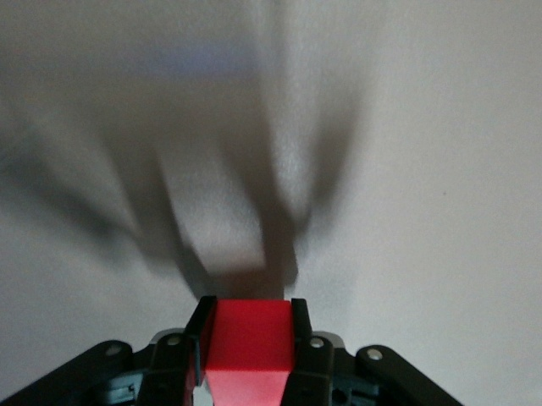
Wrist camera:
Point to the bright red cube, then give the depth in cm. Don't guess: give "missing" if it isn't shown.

column 249, row 345, 12.7 cm

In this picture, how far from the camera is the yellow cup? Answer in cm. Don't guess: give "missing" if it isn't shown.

missing

